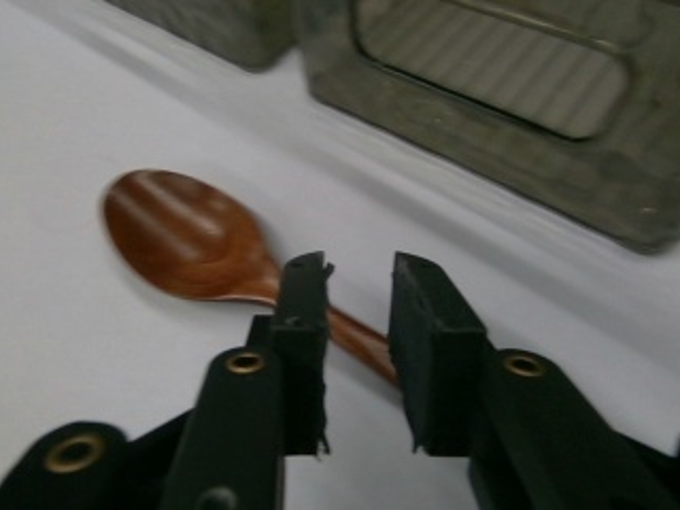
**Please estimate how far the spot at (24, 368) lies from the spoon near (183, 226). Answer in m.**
0.071 metres

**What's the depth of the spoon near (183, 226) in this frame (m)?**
0.152 metres

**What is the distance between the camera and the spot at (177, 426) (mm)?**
68 millimetres

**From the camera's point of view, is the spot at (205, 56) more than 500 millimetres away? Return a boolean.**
false

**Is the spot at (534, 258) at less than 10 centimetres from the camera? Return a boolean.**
false

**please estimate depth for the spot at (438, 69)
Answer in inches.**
5.8 inches

